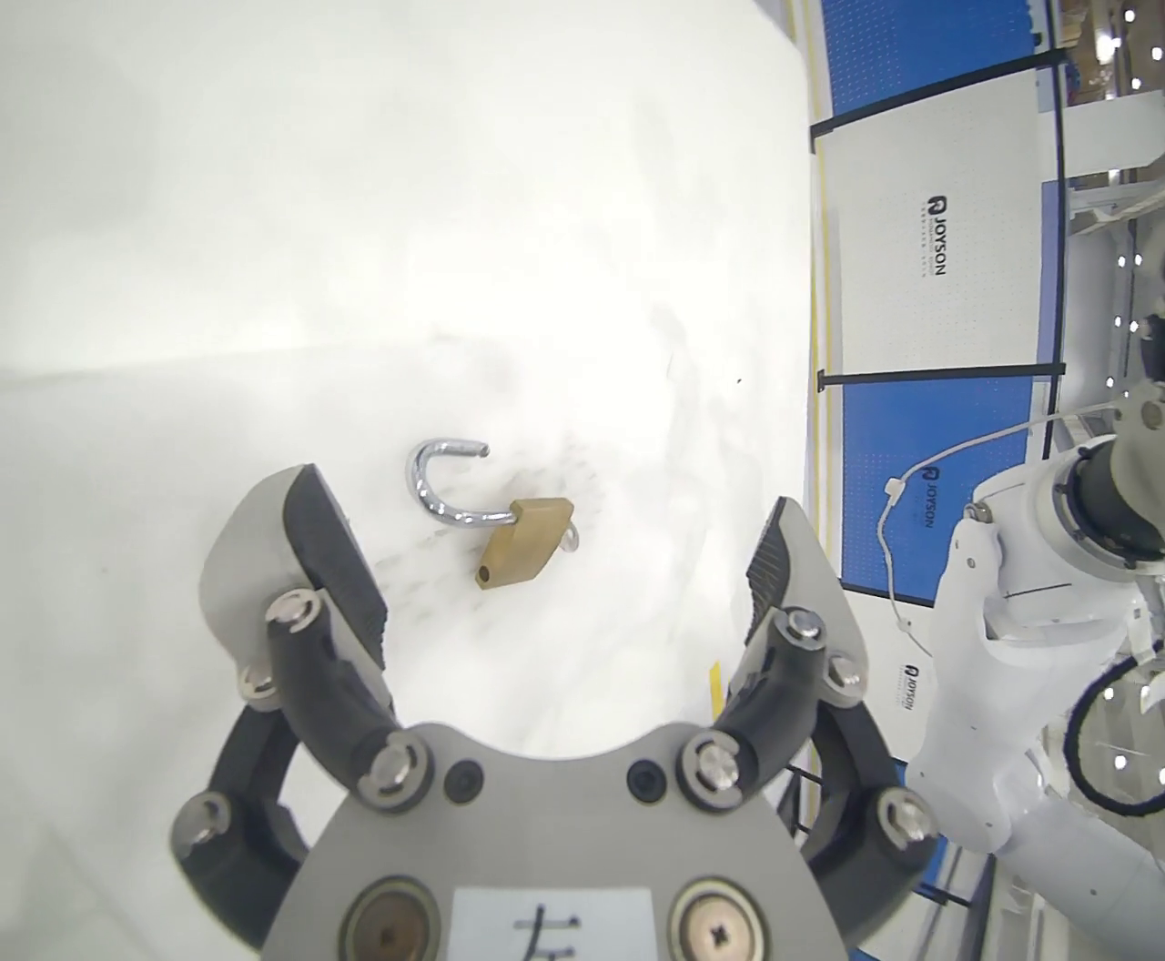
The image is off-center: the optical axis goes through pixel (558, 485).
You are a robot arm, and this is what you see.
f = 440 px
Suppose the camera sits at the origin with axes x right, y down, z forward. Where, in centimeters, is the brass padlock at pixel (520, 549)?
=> (-2.1, 2.9, 19.1)
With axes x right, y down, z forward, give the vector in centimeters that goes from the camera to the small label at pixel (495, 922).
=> (-0.8, 5.0, 4.6)
